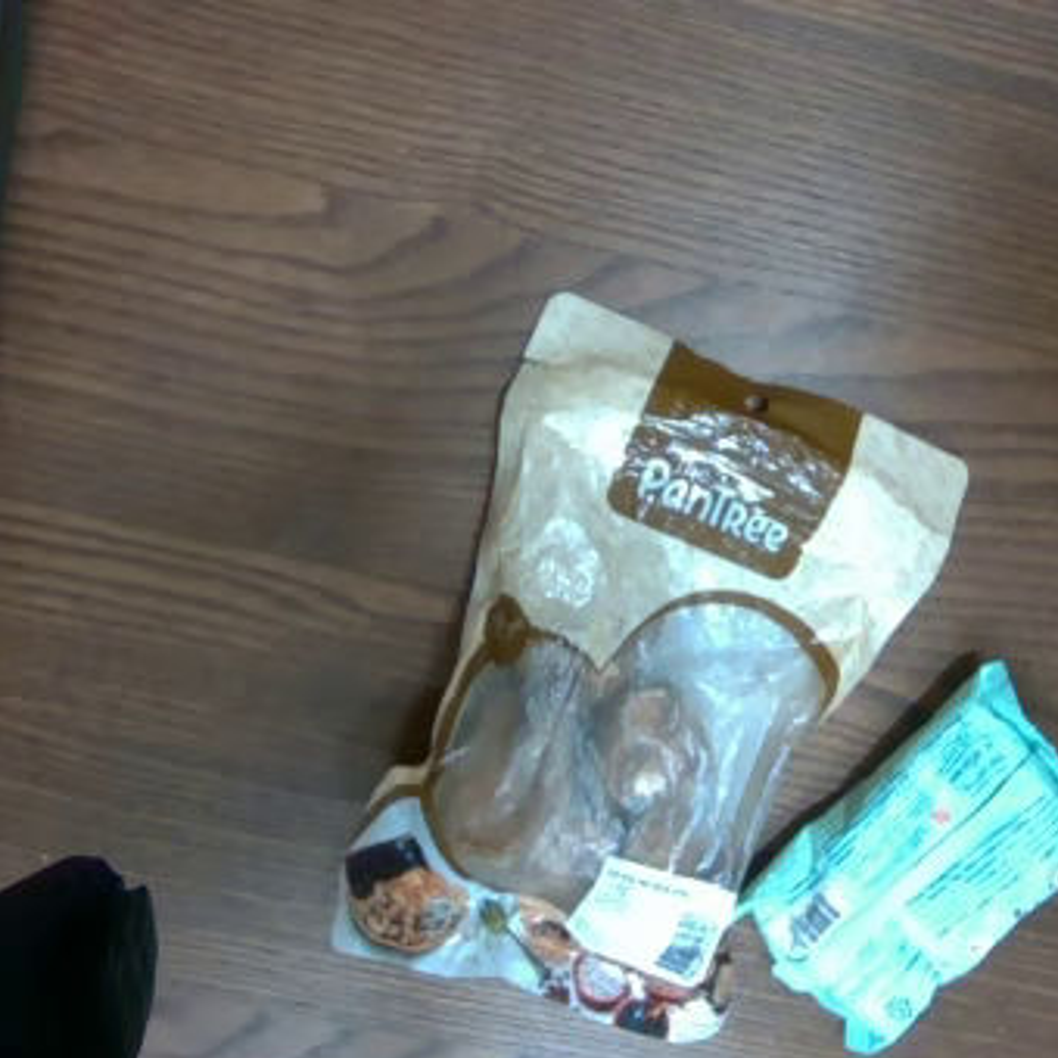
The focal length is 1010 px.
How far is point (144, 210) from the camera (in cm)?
32.8
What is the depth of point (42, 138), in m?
0.324
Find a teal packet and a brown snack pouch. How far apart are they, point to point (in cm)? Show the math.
Teal packet: pixel (947, 844), depth ≈ 34.1 cm
Brown snack pouch: pixel (720, 514), depth ≈ 33.3 cm
Offset across the image ≈ 13.6 cm
Depth offset = 34.1 − 33.3 = 0.8 cm
Straight-line distance = √(offset across the image² + depth offset²) = √(13.6² + 0.8²) = 13.6 cm
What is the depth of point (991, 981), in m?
0.378
